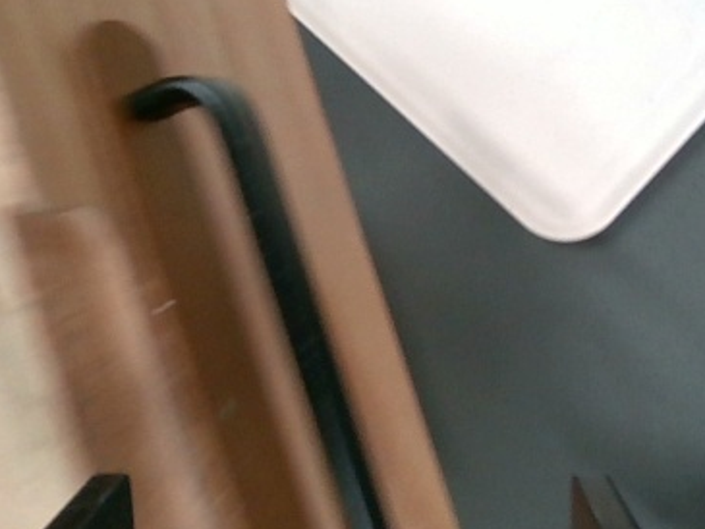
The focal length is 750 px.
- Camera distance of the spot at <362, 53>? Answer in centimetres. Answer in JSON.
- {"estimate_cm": 44.6}
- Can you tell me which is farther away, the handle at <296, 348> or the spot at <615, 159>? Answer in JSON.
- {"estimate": "spot at <615, 159>"}
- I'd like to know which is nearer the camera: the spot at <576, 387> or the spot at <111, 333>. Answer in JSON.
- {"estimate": "spot at <111, 333>"}
